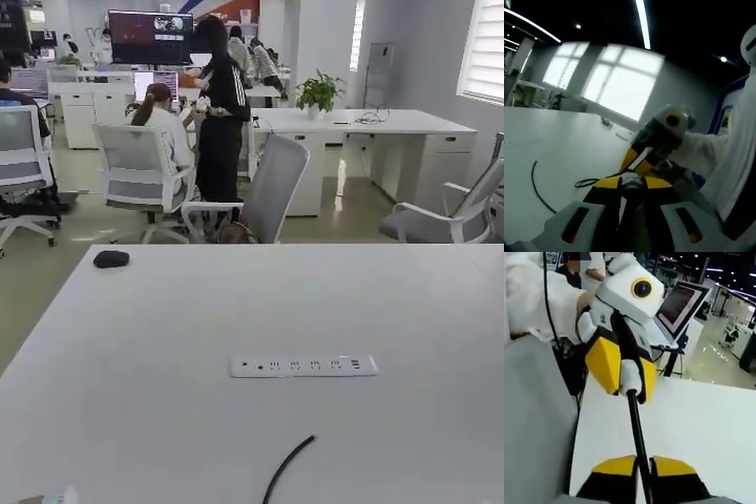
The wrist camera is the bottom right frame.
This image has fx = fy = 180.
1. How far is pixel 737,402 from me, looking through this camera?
668 mm
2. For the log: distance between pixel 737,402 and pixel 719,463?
381 mm
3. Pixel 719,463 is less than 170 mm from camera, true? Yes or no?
No
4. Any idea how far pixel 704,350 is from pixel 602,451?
3654 mm
